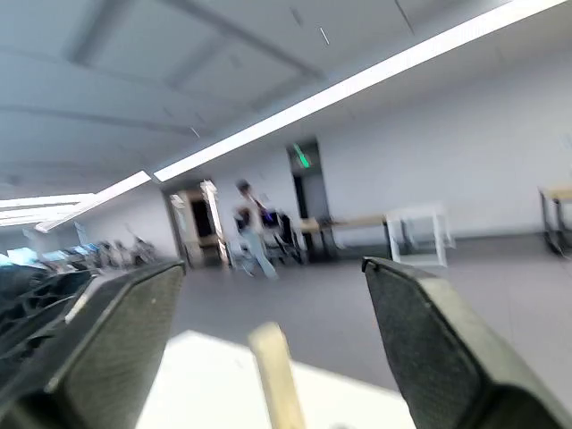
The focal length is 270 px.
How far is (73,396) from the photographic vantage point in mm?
51

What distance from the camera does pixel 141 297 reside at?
7.1 cm

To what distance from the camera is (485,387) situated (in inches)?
1.92

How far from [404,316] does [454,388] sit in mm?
20

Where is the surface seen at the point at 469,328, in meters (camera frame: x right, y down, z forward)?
(0.040, 0.020, 0.058)

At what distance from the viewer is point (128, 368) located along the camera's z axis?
0.218 ft

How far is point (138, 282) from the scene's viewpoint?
0.071 metres

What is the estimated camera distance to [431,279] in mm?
69

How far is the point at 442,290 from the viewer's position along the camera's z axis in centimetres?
6.6

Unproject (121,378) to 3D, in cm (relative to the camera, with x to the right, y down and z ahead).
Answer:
(-3.8, 3.4, 6.4)

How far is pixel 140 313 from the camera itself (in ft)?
0.233

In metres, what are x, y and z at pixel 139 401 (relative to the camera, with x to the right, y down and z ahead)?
(-0.038, 0.045, 0.072)

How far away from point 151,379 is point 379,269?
7.7 centimetres

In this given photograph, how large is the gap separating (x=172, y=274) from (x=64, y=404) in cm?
4.4

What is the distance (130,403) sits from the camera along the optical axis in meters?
0.068

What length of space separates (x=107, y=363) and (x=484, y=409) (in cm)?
7.7

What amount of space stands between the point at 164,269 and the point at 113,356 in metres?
0.029
